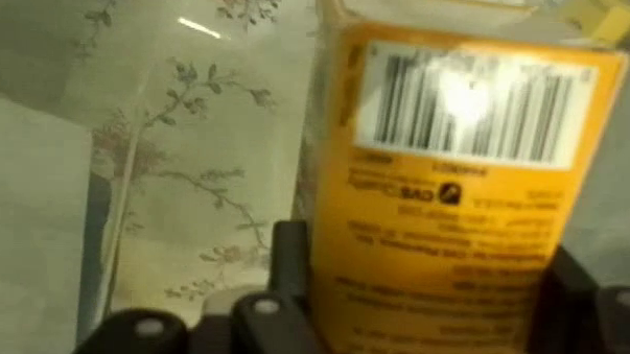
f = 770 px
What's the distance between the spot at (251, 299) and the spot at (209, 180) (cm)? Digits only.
29.7
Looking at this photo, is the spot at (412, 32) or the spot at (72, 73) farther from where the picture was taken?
spot at (72, 73)
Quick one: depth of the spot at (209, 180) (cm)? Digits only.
41.9
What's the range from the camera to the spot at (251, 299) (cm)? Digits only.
12.7
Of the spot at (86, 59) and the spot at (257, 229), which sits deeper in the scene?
spot at (257, 229)
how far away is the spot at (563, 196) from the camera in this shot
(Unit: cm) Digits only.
13.6
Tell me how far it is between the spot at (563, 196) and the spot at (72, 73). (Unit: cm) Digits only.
28.4
